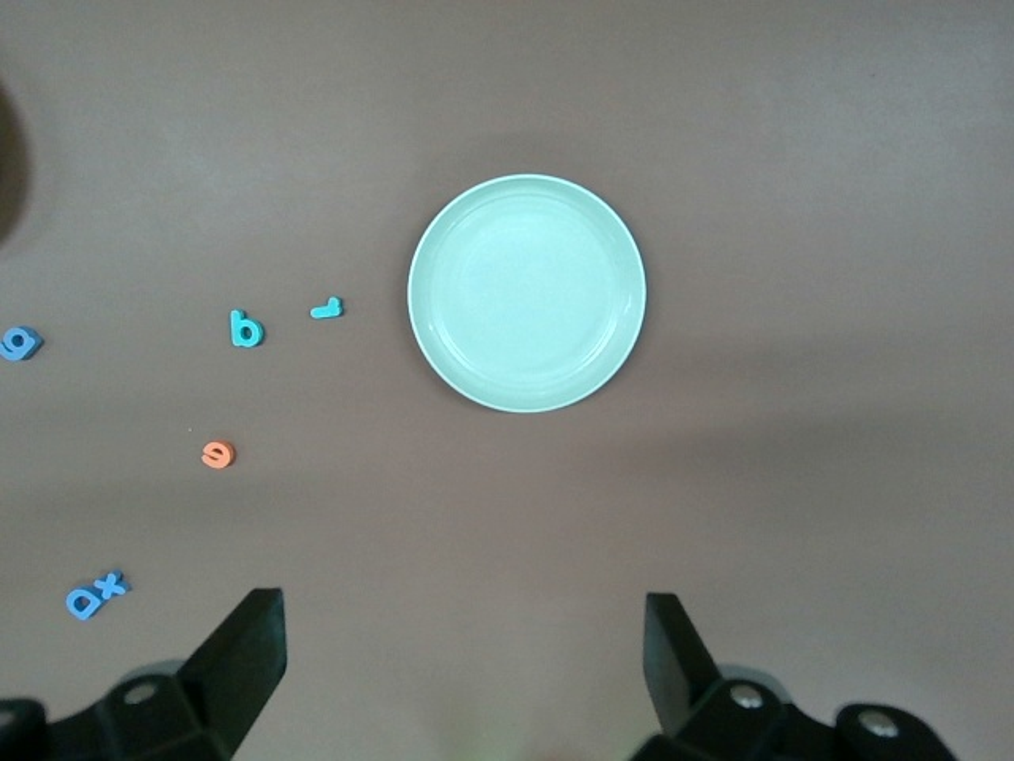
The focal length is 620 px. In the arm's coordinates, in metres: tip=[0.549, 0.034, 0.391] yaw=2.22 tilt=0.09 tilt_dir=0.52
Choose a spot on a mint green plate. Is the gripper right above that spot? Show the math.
Mint green plate: at (526, 276)
Going straight down, the gripper lands at: (499, 360)
Error right in the picture ~ 0.024 m
Error up in the picture ~ 0.072 m
Picture right, in the arm's axes = (cos(yaw), sin(yaw)) = (cos(2.22), sin(2.22)) = (-0.605, 0.797)
Picture up, in the arm's axes = (-sin(yaw), cos(yaw)) = (-0.797, -0.605)
Move = error right * picture right + error up * picture up = 0.024 * (-0.605, 0.797) + 0.072 * (-0.797, -0.605) = (-0.072, -0.024) m
Goal = tip + move = (0.549, 0.034) + (-0.072, -0.024) = (0.477, 0.010) m
Distance to move = sqrt((-0.072)**2 + (-0.024)**2) = 0.076 m
Lined up (within 0.02 m)? 0.076 >= 0.02, so no
